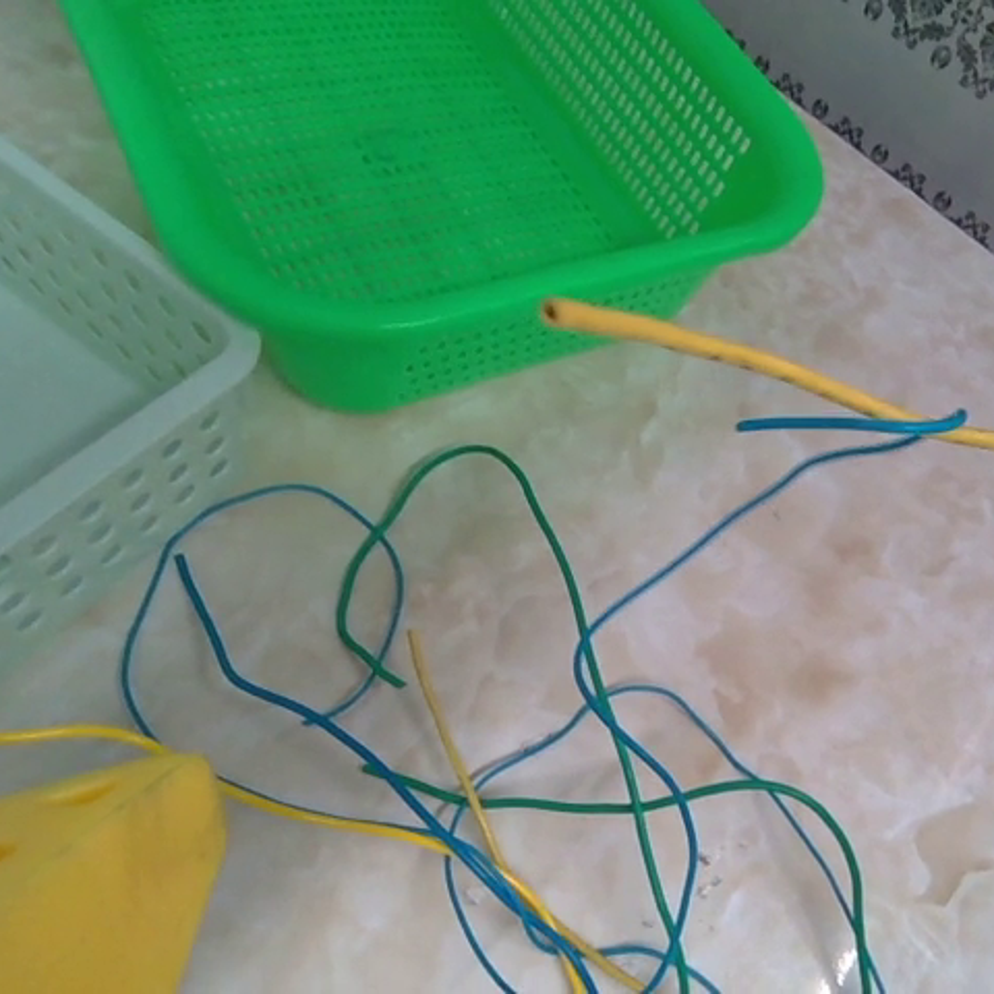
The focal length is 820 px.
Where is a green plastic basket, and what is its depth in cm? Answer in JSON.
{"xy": [377, 177], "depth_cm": 40.6}
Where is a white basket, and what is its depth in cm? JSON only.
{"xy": [100, 371], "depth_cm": 31.5}
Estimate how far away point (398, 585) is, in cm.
30.5
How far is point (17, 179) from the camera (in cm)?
25.9
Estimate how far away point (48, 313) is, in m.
0.315
